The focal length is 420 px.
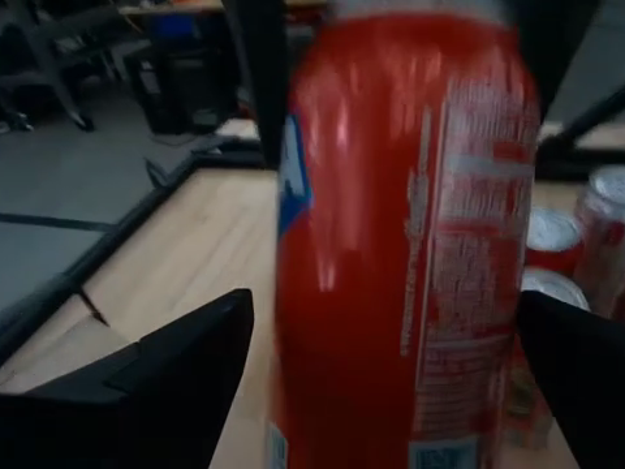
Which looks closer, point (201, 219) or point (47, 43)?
point (201, 219)

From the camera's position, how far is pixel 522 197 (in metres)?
0.084

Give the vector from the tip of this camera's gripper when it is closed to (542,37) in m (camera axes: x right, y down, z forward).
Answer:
(0.042, -0.074, 0.001)

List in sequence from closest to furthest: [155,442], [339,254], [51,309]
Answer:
[155,442] < [339,254] < [51,309]

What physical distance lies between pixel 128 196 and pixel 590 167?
2.334 metres

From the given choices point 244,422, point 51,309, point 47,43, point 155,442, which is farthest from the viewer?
point 47,43

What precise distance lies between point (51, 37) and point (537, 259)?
3.700 m

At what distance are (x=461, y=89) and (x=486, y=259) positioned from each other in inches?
1.31

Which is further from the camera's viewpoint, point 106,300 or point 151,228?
point 151,228

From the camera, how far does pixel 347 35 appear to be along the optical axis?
0.086m

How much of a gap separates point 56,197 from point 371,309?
283.3 cm

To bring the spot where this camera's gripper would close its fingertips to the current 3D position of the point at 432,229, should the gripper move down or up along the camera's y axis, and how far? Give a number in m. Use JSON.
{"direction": "up", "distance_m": 0.021}

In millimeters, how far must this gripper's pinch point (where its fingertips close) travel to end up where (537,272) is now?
191

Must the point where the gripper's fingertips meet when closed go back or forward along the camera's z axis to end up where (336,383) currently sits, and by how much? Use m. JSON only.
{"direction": "back", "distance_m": 0.017}

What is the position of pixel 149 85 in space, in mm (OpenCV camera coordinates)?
(-1052, -967, 2842)

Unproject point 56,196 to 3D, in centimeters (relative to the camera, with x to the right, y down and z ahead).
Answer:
(-144.5, -21.7, 252.3)

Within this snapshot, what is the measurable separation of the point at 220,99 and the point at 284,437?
2857 mm

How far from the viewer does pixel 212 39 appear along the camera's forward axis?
279.1 cm

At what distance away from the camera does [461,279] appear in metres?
0.081

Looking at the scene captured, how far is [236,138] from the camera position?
0.733 metres

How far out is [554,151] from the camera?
1.723 ft

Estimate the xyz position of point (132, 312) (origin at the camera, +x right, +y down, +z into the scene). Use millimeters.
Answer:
(-189, 82, 462)

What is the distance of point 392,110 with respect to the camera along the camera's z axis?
7.9 centimetres

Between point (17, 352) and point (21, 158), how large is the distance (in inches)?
122.87

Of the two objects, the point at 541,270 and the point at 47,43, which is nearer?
the point at 541,270

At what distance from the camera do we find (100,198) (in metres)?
2.425

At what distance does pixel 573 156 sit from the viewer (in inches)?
21.24
